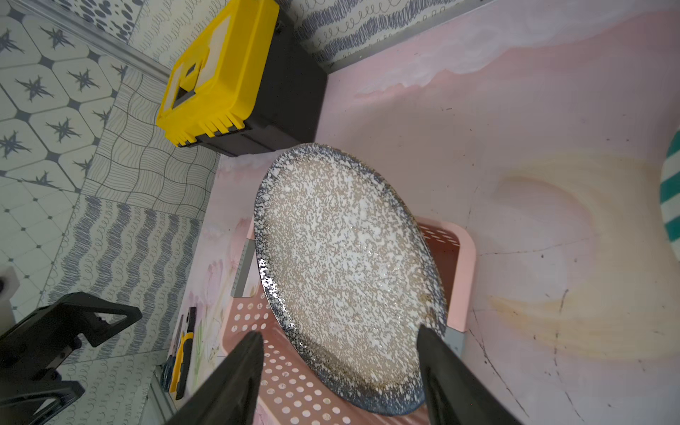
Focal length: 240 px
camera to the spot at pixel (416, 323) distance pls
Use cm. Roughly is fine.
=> Approximately 20 centimeters.
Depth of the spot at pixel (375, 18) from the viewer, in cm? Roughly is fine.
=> 38 centimeters, roughly.
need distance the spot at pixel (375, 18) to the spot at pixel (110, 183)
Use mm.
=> About 687 millimeters, straight-line.
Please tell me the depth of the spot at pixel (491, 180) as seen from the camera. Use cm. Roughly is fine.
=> 24 centimeters.
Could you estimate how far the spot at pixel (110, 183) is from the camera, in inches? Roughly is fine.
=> 23 inches from the camera.
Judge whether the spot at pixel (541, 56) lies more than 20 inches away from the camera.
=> No.
